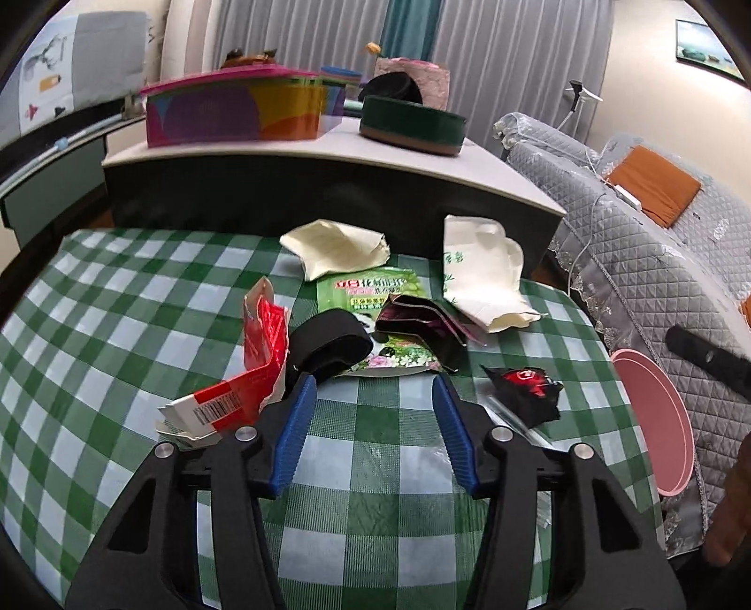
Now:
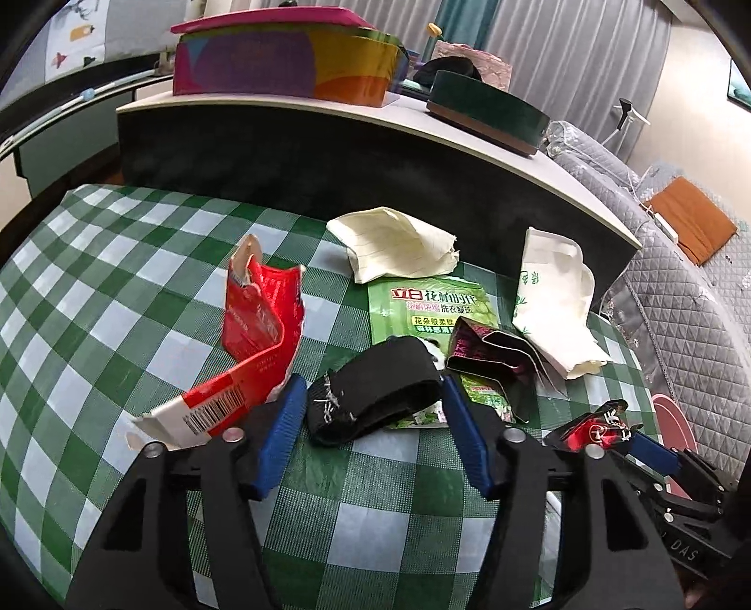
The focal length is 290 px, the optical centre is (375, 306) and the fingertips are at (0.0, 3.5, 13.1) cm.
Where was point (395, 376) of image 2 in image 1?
[325, 336]
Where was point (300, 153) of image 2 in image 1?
[255, 187]
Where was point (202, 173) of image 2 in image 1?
[180, 212]
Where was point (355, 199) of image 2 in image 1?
[303, 217]
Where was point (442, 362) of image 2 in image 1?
[373, 327]
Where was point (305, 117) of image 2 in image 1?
[254, 159]
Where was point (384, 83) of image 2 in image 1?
[316, 119]
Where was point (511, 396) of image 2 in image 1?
[439, 350]
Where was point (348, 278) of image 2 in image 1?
[301, 278]
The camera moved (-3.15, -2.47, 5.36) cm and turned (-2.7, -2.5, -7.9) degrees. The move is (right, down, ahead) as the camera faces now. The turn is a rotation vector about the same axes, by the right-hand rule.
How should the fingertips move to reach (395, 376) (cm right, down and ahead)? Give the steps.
In image 1: (325, 336)
Lens distortion: small
Corrected for the turn = (325, 336) rotated by (2.7, 2.5, 7.9) degrees = (335, 316)
Parallax in x = 335 - 395 = -60 px
Pixels from centre = 335 - 375 = -40 px
Depth = (focal length · move right - pixels from centre · move ahead) / parallax = (290 · (-3.15) - (-40) · 5.36) / (-60) = (-913.5 - (-214.4)) / (-60) = -699.1 / (-60) = 11.7 cm
Right of the camera = (x - centre x) · depth / focal length = (395 - 375) · 11.7 / 290 = 0.8 cm
Down from the camera = (y - centre y) · depth / focal length = (376 - 306) · 11.7 / 290 = 2.8 cm
Offset = (right, down, depth) - fingertips = (0.8, 2.8, 11.7) - (0.0, 3.5, 13.1) = (0.8, -0.7, -1.4) cm
Between the fingers? yes
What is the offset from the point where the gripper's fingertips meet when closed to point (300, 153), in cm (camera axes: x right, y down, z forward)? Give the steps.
In image 1: (255, 187)
Lens distortion: too large to triangulate
Depth by eye ≈ 20.1 cm
Right of the camera ≈ -6.0 cm
Down from the camera ≈ -12.1 cm
Offset = (right, down, depth) - fingertips = (-6.0, -12.1, 20.1) - (0.0, 3.5, 13.1) = (-6.0, -15.6, 7.0) cm
Between the fingers? no
